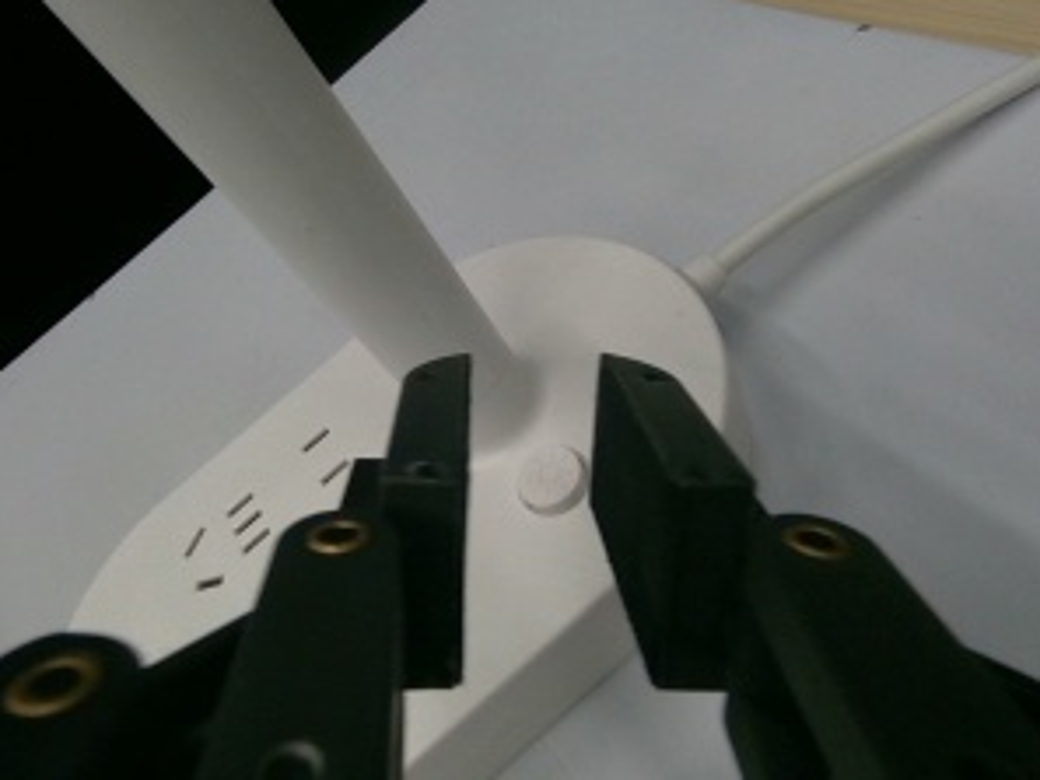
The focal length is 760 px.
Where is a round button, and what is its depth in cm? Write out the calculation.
Position in the image: (551, 477)
Edge pixels: (551, 445), (551, 512)
Apparent size = 512 − 445 = 67 px
Physical size ≈ 1.4 cm
Distance = focal length × physical size / apparent size = 760 × 1.4 / 67 = 15.9 cm
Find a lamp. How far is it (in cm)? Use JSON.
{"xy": [541, 292], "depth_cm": 18.3}
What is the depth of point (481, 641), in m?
0.140
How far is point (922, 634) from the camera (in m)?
0.057
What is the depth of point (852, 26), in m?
0.232
